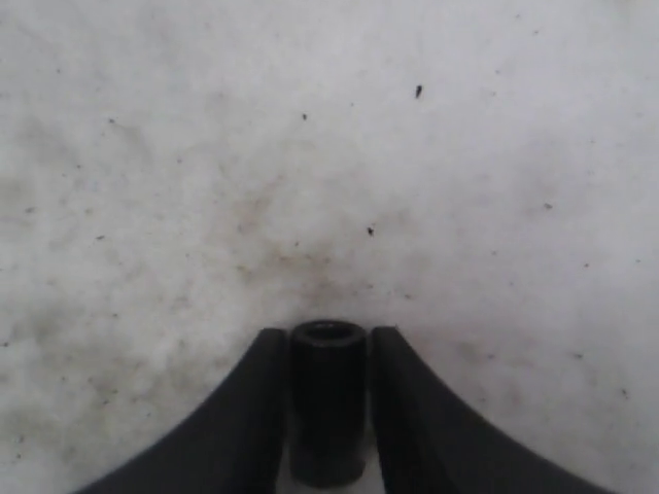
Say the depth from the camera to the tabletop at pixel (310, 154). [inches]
4.8 inches.
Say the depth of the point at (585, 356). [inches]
5.1 inches.
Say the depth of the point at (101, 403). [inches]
5.0 inches.
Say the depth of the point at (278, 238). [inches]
4.8 inches.
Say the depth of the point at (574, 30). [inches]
4.7 inches.
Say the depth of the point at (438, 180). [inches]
4.8 inches.
